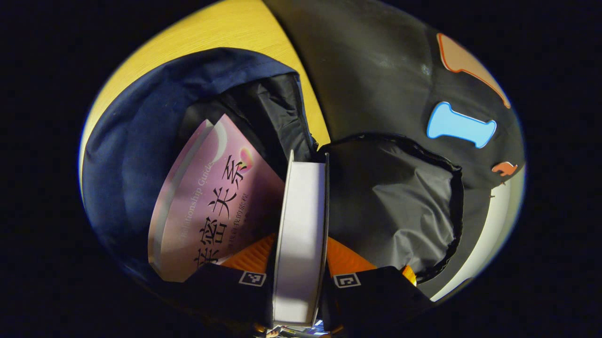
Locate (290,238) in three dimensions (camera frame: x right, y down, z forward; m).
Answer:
(-0.007, 0.052, 0.094)

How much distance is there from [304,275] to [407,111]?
1.511 ft

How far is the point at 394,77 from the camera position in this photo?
23.0cm

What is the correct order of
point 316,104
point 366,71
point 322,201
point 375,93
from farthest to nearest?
point 316,104 > point 375,93 > point 366,71 > point 322,201

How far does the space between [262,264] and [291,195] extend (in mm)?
60

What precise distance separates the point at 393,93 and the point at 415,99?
62 millimetres

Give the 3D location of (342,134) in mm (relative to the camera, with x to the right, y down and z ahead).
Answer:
(157, -161, 543)

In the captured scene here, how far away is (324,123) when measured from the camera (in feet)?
1.646

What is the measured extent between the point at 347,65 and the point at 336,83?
7.2 centimetres

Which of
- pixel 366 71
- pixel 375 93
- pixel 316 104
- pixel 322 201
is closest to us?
pixel 322 201

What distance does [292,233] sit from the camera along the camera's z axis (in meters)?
0.095

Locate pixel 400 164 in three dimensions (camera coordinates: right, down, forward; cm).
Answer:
(11.8, -1.1, 15.1)

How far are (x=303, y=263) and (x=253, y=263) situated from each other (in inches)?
1.30

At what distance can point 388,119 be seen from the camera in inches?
14.72

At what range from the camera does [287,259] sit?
0.086 meters

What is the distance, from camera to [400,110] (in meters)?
0.319

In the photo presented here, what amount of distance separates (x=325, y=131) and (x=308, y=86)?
218 millimetres

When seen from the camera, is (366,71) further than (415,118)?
No

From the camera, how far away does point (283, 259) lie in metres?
0.086

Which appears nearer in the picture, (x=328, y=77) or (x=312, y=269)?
(x=312, y=269)

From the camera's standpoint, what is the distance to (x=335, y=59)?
0.247 m

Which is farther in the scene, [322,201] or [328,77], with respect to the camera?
[328,77]

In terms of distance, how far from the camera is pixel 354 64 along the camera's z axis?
242mm
